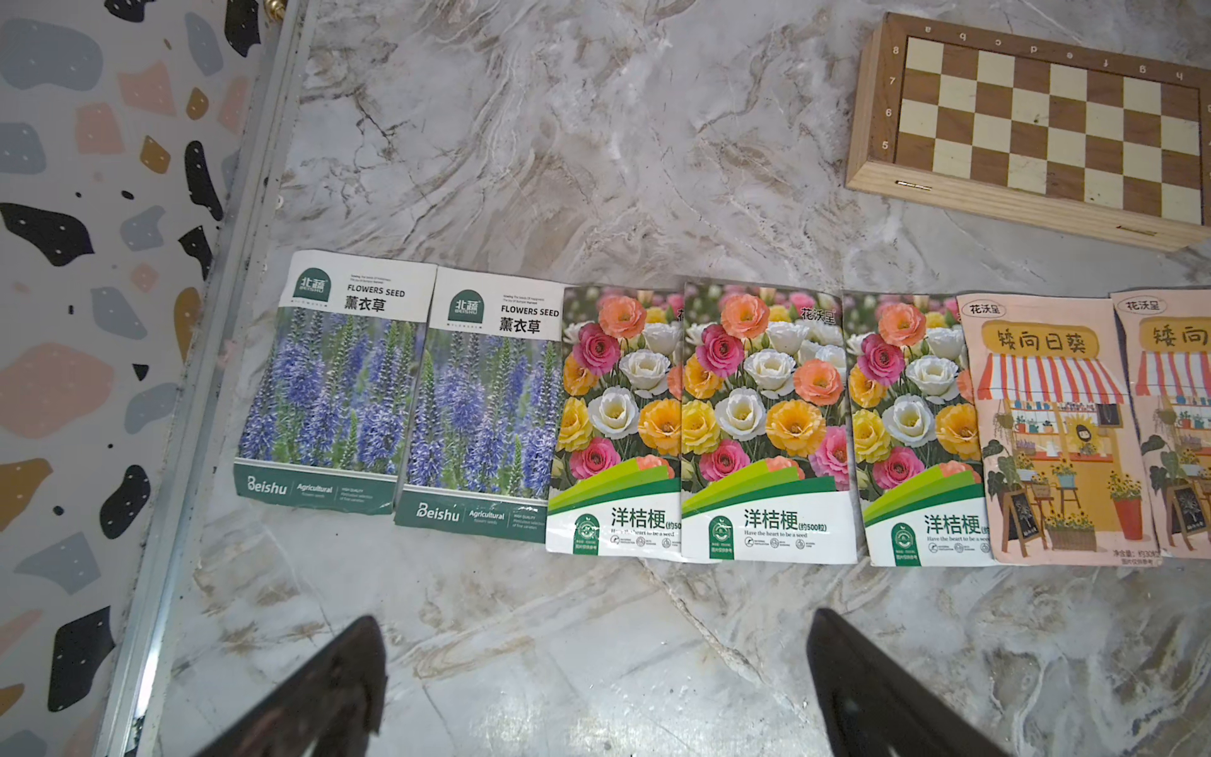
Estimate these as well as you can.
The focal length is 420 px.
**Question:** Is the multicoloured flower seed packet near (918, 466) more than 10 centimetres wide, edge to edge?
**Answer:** Nope

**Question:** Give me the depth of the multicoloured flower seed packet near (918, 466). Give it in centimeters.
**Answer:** 28.4 centimetres

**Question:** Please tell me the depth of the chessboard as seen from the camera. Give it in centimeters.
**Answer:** 29.9 centimetres

